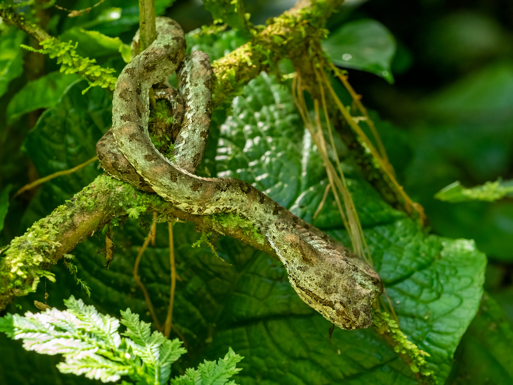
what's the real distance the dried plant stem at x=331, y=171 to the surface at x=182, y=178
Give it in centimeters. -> 10.0 centimeters
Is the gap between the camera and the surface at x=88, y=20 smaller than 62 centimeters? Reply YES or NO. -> YES
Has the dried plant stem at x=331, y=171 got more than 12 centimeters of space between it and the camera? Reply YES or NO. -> YES
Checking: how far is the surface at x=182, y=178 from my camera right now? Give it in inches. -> 7.2 inches
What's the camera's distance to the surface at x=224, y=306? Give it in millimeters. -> 257 millimeters
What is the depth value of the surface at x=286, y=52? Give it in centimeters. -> 25.1 centimeters
